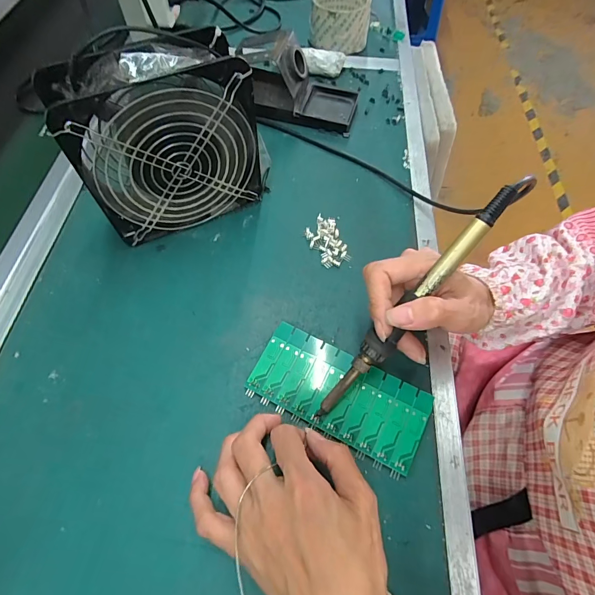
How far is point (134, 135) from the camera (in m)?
0.290
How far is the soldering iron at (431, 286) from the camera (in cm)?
24.4
